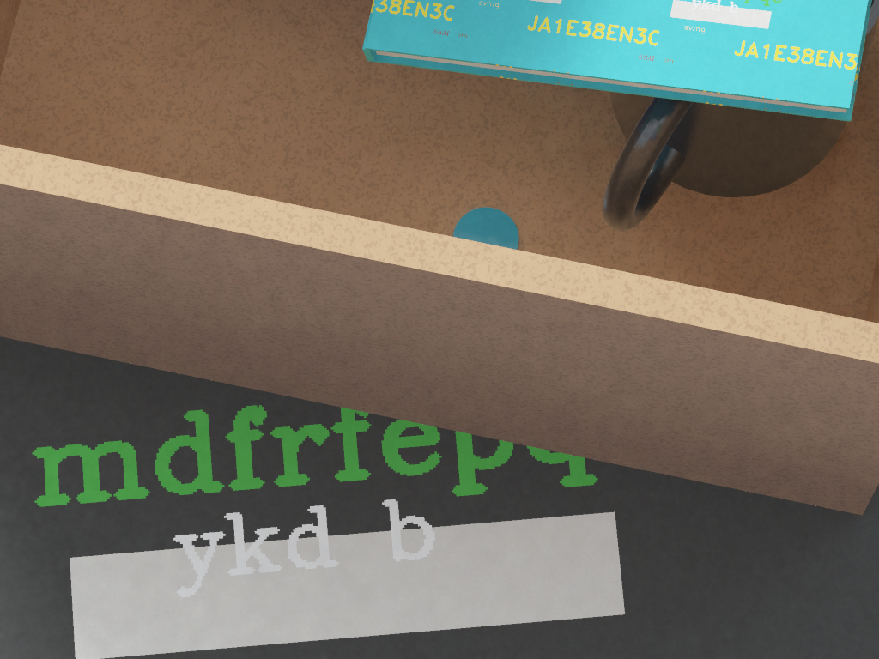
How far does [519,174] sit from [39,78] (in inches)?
6.05

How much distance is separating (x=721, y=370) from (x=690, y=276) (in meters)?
0.144

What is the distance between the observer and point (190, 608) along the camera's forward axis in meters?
1.028

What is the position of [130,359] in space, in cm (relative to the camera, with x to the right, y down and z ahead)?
(-9.4, 0.9, 104.3)

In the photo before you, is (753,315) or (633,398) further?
(633,398)

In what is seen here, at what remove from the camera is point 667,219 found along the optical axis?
105.5cm

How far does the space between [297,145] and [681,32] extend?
0.164 metres

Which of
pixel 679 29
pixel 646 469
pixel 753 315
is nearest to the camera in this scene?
pixel 753 315

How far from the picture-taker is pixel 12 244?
0.941 metres

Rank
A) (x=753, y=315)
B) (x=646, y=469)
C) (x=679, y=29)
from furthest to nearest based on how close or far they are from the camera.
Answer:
(x=646, y=469), (x=679, y=29), (x=753, y=315)

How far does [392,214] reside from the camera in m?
1.057

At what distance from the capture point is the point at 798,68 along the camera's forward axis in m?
0.936

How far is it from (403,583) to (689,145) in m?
0.157

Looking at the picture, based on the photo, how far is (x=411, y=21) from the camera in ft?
3.148

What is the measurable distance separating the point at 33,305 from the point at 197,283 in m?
0.083

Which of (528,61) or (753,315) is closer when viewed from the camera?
(753,315)

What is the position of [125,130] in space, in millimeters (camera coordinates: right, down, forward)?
(-98, -62, 1065)

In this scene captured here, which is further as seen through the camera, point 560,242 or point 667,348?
point 560,242

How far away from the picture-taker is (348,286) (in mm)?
908

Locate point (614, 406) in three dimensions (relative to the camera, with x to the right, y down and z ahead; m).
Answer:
(0.050, 0.022, 0.970)

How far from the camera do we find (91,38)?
1.073 metres

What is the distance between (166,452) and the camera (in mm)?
1040

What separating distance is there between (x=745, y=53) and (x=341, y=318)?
133 mm
